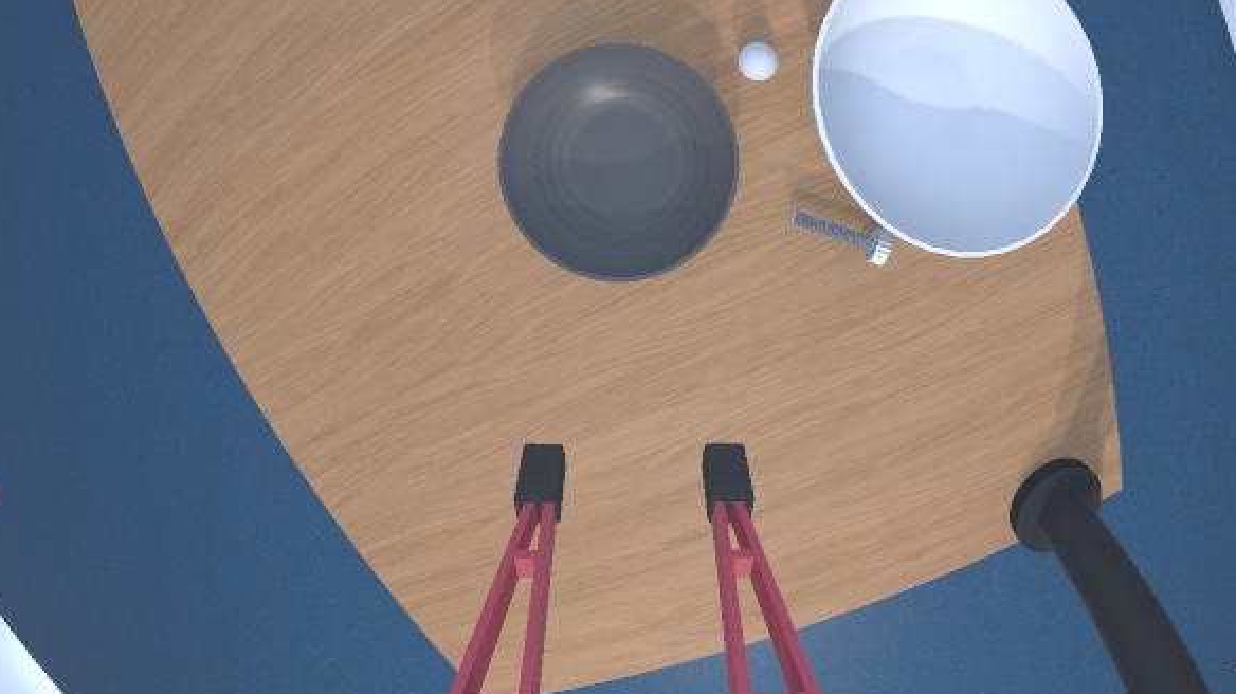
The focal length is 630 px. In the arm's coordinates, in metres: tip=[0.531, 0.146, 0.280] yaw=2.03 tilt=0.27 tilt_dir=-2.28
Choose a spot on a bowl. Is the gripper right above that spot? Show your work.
Bowl: pixel (619, 161)
Spot straight below the gripper: (680, 232)
Offset right in the picture ≈ -0.041 m
Offset up in the picture ≈ 0.045 m
Picture right, in the arm's axes = (cos(yaw), sin(yaw)) = (cos(2.03), sin(2.03)) = (-0.443, 0.896)
Picture up, in the arm's axes = (-sin(yaw), cos(yaw)) = (-0.896, -0.443)
Move = offset right × picture right + offset up × picture up = -0.041 × (-0.443, 0.896) + 0.045 × (-0.896, -0.443) = (-0.022, -0.057) m
Target = tip + move = (0.531, 0.146) + (-0.022, -0.057) = (0.509, 0.089) m
Distance to move = √((-0.022)² + (-0.057)²) = 0.061 m
Lined up (within 0.02 m)? 0.061 ≥ 0.02, so no
